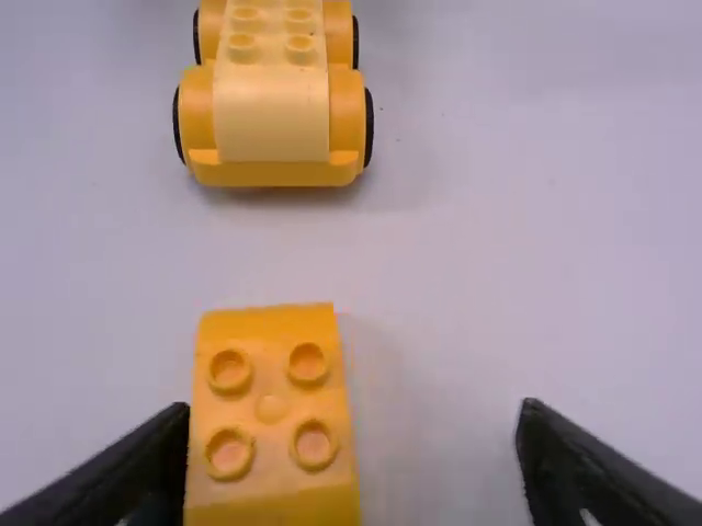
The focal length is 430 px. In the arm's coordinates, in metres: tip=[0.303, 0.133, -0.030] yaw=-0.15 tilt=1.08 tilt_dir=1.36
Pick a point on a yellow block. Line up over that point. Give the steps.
Yellow block: at (271, 459)
Spot straight below the gripper: (355, 425)
Gap right in the image ≈ -0.017 m
Gap up in the image ≈ -0.010 m
Image right, in the arm's axes = (cos(yaw), sin(yaw)) = (cos(-0.15), sin(-0.15)) = (0.989, -0.149)
Image up, in the arm's axes = (-sin(yaw), cos(yaw)) = (0.149, 0.989)
Move = gap right × image right + gap up × image up = -0.017 × (0.989, -0.149) + (-0.010) × (0.149, 0.989) = (-0.018, -0.007) m
Goal = tip + move = (0.303, 0.133) + (-0.018, -0.007) = (0.285, 0.126) m
Distance to move = √((-0.018)² + (-0.007)²) = 0.019 m
Lined up before moving (within 0.02 m)? 0.019 < 0.02, so yes
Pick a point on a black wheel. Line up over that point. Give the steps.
Black wheel: at (369, 98)
Spot straight below the gripper: (355, 425)
Gap right in the image ≈ 0.003 m
Gap up in the image ≈ 0.100 m
Image right, in the arm's axes = (cos(yaw), sin(yaw)) = (cos(-0.15), sin(-0.15)) = (0.989, -0.149)
Image up, in the arm's axes = (-sin(yaw), cos(yaw)) = (0.149, 0.989)
Move = gap right × image right + gap up × image up = 0.003 × (0.989, -0.149) + 0.100 × (0.149, 0.989) = (0.018, 0.098) m
Goal = tip + move = (0.303, 0.133) + (0.018, 0.098) = (0.321, 0.231) m
Distance to move = √(0.018² + 0.098²) = 0.100 m
Lined up before moving (within 0.02 m)? 0.100 ≥ 0.02, so no
